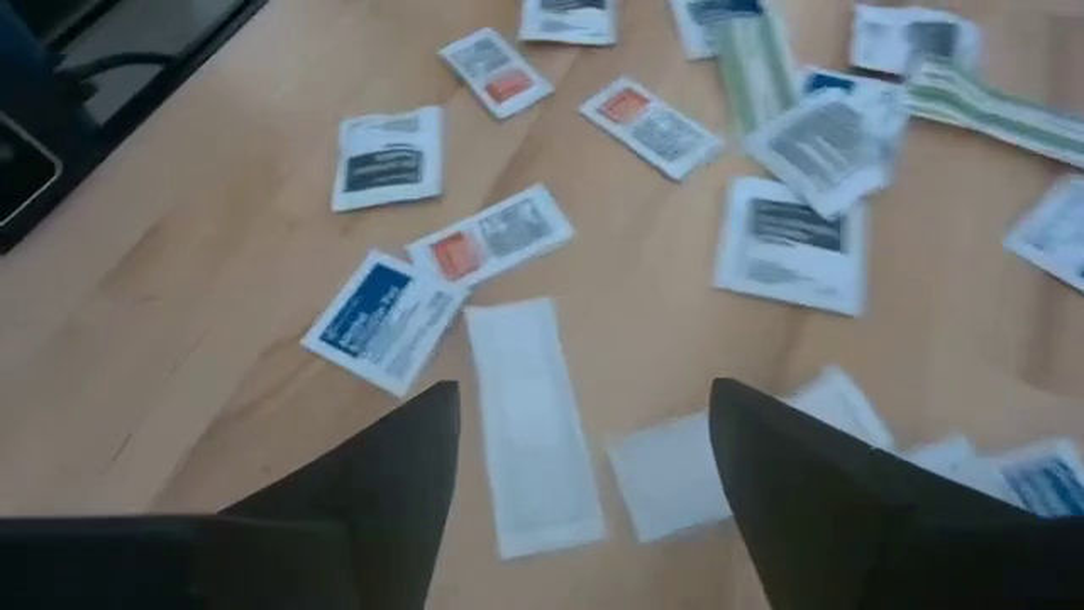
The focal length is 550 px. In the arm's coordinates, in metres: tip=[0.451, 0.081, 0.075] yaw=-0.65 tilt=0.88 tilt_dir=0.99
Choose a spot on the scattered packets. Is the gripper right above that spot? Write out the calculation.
Scattered packets: at (534, 424)
Going straight down, the gripper lands at: (590, 486)
Error right in the picture ≈ -0.019 m
Error up in the picture ≈ 0.021 m
Picture right, in the arm's axes = (cos(yaw), sin(yaw)) = (cos(-0.65), sin(-0.65)) = (0.796, -0.605)
Picture up, in the arm's axes = (-sin(yaw), cos(yaw)) = (0.605, 0.796)
Move = error right · picture right + error up · picture up = -0.019 · (0.796, -0.605) + 0.021 · (0.605, 0.796) = (-0.002, 0.028) m
New position = tip + move = (0.451, 0.081) + (-0.002, 0.028) = (0.449, 0.109) m
Distance to move = √((-0.002)² + 0.028²) = 0.028 m
Lined up (within 0.02 m)? 0.028 ≥ 0.02, so no
